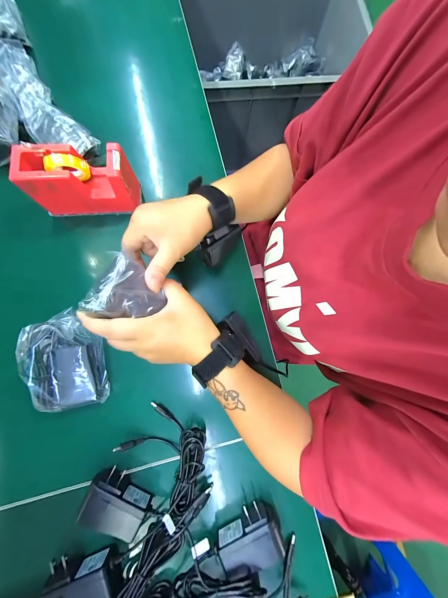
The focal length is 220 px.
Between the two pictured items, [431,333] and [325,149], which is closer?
[431,333]

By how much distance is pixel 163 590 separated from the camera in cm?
24.9

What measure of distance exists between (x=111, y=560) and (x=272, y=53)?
5.036 feet

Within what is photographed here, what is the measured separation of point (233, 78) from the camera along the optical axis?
762 millimetres

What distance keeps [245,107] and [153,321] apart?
63.7 centimetres

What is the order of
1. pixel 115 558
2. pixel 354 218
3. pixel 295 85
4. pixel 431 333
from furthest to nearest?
pixel 295 85 → pixel 115 558 → pixel 354 218 → pixel 431 333

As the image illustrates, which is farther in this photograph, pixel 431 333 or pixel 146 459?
pixel 146 459

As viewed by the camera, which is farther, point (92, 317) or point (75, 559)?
point (75, 559)

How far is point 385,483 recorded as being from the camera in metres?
0.17

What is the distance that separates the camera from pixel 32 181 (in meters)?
0.26

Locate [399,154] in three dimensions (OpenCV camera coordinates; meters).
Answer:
(0.122, -0.101, 0.150)

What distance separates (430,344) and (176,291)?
0.22 metres

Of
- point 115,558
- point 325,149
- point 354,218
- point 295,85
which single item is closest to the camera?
point 354,218

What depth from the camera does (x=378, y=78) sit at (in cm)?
15.5

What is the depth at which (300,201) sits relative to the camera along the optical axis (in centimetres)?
22.5

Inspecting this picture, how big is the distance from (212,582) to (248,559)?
0.04m

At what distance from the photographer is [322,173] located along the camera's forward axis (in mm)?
201

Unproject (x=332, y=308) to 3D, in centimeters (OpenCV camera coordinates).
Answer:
(10.9, 1.0, 21.9)

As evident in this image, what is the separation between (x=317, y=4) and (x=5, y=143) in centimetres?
116.5

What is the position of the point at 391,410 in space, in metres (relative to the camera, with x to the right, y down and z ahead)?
(0.135, 0.090, 0.176)

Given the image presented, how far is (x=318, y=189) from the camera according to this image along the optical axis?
0.21 meters

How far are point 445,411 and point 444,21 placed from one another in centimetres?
23.6

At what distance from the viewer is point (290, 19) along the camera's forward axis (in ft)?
2.59
